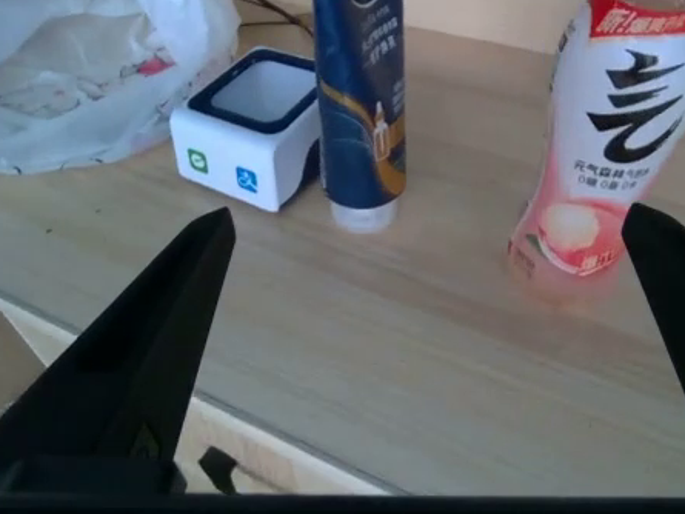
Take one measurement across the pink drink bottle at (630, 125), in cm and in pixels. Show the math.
True span ≈ 5.5 cm
Edge pixels: (551, 105), (681, 138)
Apparent span = √((681 - 551)² + (138 - 105)²) = 134 px
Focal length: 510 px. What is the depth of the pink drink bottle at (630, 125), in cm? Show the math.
Distance from the camera = focal length × true span / apparent span = 510 × 5.5 / 134 = 20.9 cm
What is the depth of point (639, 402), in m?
0.271
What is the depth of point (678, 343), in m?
0.099
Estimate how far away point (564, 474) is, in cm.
24.8
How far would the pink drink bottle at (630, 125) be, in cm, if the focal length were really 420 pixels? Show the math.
Distance from the camera = focal length × true span / apparent span = 420 × 5.5 / 134 = 17.2 cm
